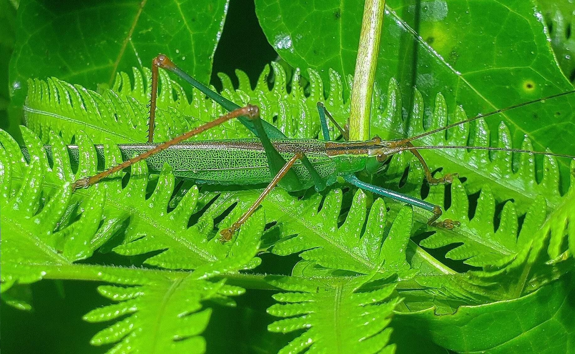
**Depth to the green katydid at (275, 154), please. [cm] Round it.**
6cm.

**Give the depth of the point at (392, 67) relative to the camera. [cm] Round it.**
7cm.

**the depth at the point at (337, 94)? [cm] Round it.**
7cm.

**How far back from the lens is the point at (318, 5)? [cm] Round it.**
7cm.

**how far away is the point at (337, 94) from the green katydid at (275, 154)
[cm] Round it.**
1cm.

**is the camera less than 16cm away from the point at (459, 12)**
Yes.

